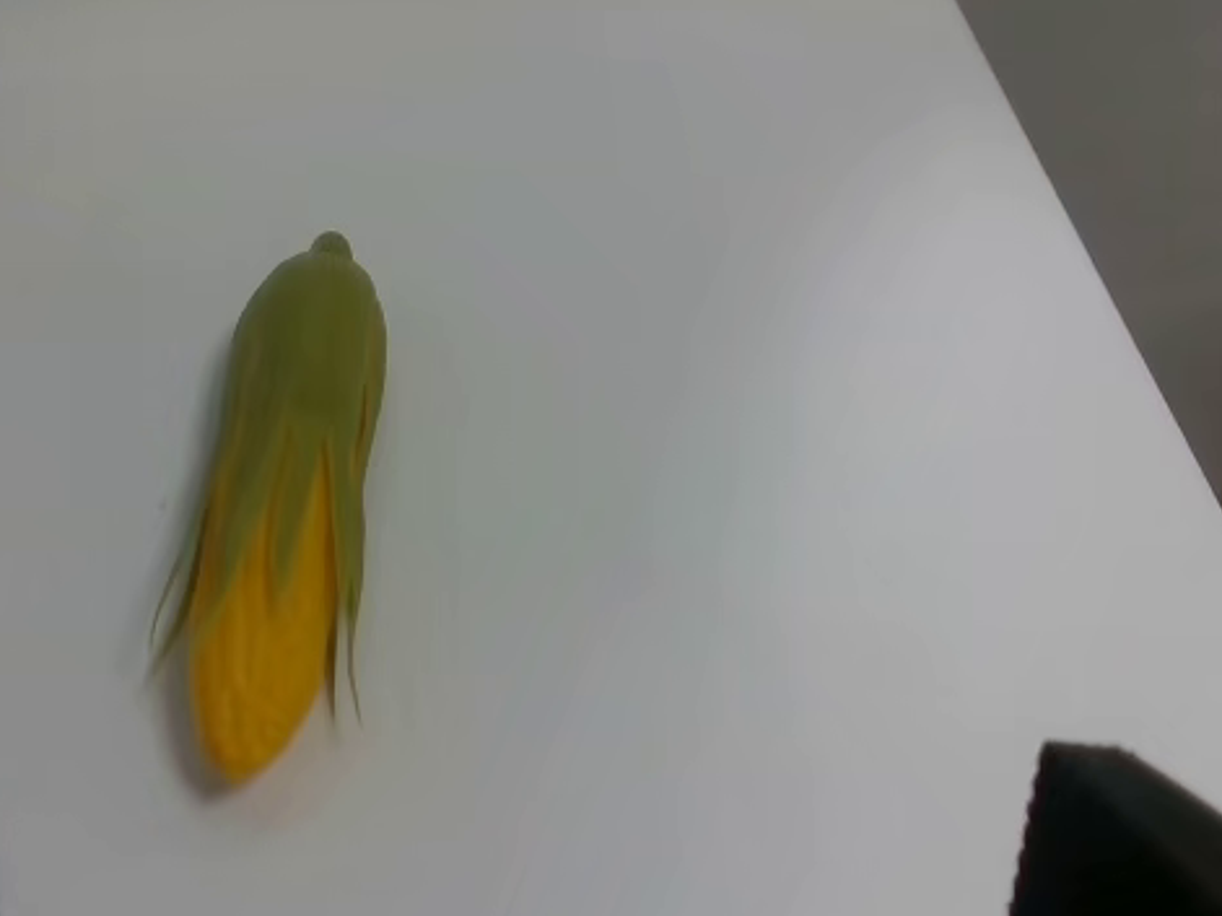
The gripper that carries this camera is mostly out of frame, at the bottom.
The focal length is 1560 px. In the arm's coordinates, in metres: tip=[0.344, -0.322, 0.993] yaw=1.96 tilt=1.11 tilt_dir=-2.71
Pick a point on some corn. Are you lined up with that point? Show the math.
Corn: pixel (284, 522)
Spot straight below the gripper: below the image
Gap right in the image: about -0.074 m
Gap up in the image: about 0.216 m
Image right, in the arm's axes = (cos(yaw), sin(yaw)) = (cos(1.96), sin(1.96)) = (-0.379, 0.925)
Image up, in the arm's axes = (-sin(yaw), cos(yaw)) = (-0.925, -0.379)
Move = gap right * image right + gap up * image up = -0.074 * (-0.379, 0.925) + 0.216 * (-0.925, -0.379) = (-0.172, -0.150) m
Goal = tip + move = (0.344, -0.322) + (-0.172, -0.150) = (0.172, -0.472) m
Distance to move = sqrt((-0.172)^2 + (-0.150)^2) = 0.228 m
Lined up (within 0.02 m)? 0.228 >= 0.02, so no
